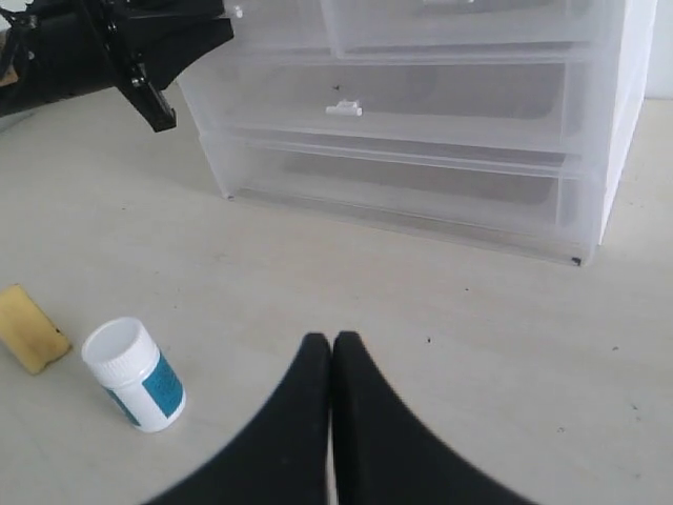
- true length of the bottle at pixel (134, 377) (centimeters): 7.6
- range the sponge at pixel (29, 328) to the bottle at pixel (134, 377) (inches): 6.0
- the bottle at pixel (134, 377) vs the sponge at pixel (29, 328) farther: sponge
